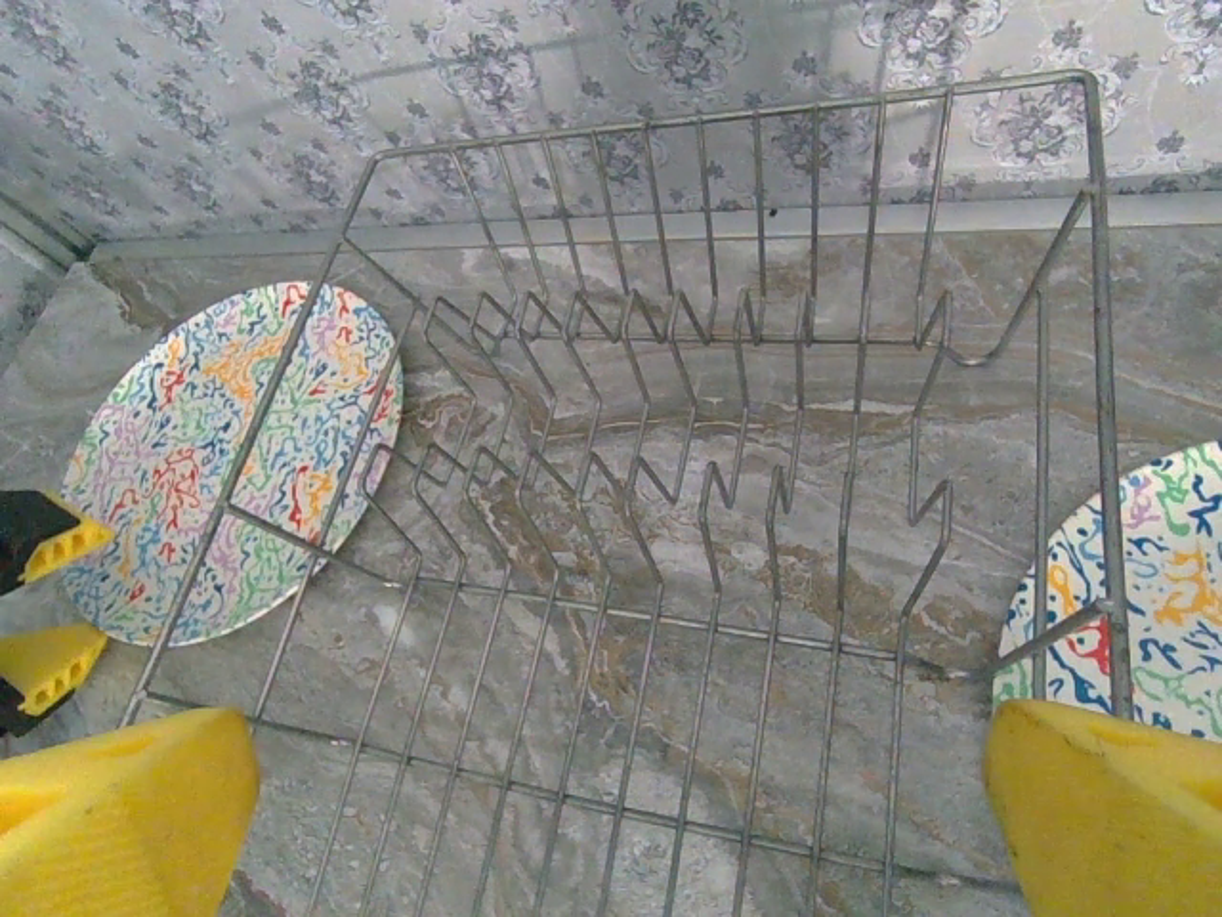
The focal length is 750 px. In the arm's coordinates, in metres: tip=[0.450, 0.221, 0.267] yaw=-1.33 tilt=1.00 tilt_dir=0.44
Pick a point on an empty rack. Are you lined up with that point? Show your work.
Empty rack: at (669, 574)
Where the gripper would land, going straight down: (803, 842)
Error right in the image: about -0.048 m
Error up in the image: about 0.117 m
Image right, in the arm's axes = (cos(yaw), sin(yaw)) = (cos(-1.33), sin(-1.33)) = (0.238, -0.971)
Image up, in the arm's axes = (-sin(yaw), cos(yaw)) = (0.971, 0.238)
Move = error right * image right + error up * image up = -0.048 * (0.238, -0.971) + 0.117 * (0.971, 0.238) = (0.102, 0.074) m
New position = tip + move = (0.450, 0.221) + (0.102, 0.074) = (0.552, 0.295) m
Length of the move = sqrt(0.102^2 + 0.074^2) = 0.126 m
Lined up (within 0.02 m)? 0.126 >= 0.02, so no
